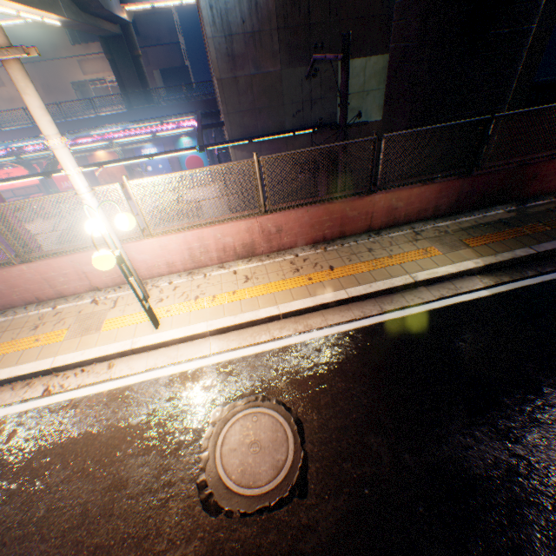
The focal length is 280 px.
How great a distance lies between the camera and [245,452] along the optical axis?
3.68 m

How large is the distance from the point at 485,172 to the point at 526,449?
601 centimetres

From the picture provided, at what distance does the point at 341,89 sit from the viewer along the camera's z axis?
22.4 ft

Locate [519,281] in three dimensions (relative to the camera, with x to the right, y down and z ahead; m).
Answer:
(4.79, 0.06, 5.50)

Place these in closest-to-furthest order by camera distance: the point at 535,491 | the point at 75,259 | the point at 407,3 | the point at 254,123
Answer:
the point at 535,491, the point at 75,259, the point at 407,3, the point at 254,123

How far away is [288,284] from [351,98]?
46.5 ft

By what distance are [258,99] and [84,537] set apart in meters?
16.5

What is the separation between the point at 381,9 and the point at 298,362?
17.1 m

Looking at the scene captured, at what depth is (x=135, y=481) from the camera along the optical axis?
355 cm

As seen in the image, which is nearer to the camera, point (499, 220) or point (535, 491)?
point (535, 491)

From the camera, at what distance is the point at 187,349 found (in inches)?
200

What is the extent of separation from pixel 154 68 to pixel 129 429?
1870 inches

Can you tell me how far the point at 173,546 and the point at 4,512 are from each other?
228cm

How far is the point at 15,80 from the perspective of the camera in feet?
11.5

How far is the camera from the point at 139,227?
5605mm

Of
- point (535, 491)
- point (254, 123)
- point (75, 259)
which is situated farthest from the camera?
point (254, 123)

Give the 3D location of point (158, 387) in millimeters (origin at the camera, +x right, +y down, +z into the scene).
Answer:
(-1960, 1789, 4562)

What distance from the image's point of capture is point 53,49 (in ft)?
113

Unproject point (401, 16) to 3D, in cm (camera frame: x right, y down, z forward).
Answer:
(292, -615, 655)

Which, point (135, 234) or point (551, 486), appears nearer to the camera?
point (551, 486)

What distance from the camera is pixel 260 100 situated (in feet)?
47.1

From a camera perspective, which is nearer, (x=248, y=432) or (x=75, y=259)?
(x=248, y=432)

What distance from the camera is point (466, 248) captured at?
615cm
